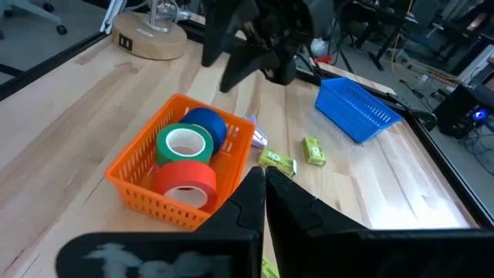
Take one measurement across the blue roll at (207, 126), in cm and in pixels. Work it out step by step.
Actual size ≈ 5.4 cm
Edge pixels: (190, 110), (223, 141)
Apparent size = √((223 - 190)² + (141 - 110)²) = 45 px
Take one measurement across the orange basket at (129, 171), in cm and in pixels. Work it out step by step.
Actual size ≈ 15.2 cm
Edge pixels: (142, 212), (229, 113)
Apparent size = √((229 - 142)² + (212 - 113)²) = 132 px
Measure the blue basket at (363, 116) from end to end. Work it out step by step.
Actual size ≈ 14.2 cm
Edge pixels: (320, 86), (381, 131)
Apparent size = √((381 - 320)² + (131 - 86)²) = 76 px
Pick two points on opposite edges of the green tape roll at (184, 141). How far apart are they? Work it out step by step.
Actual size ≈ 6.2 cm
Edge pixels: (156, 145), (213, 142)
Apparent size = √((213 - 156)² + (145 - 142)²) = 57 px
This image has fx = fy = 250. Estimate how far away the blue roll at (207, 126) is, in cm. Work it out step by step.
Distance = focal length × actual size / apparent size = 250 × 5.4 / 45 = 30.0 cm
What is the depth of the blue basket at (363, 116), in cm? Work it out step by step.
Distance = focal length × actual size / apparent size = 250 × 14.2 / 76 = 46.7 cm
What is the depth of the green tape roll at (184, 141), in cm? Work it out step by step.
Distance = focal length × actual size / apparent size = 250 × 6.2 / 57 = 27.2 cm
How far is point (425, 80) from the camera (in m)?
3.929
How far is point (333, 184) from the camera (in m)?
0.380
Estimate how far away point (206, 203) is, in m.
0.243
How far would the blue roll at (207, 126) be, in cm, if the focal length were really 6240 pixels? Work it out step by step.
Distance = focal length × actual size / apparent size = 6240 × 5.4 / 45 = 748.8 cm
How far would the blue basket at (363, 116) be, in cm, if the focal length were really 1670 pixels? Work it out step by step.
Distance = focal length × actual size / apparent size = 1670 × 14.2 / 76 = 312.0 cm
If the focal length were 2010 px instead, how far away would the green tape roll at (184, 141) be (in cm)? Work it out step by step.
Distance = focal length × actual size / apparent size = 2010 × 6.2 / 57 = 218.6 cm
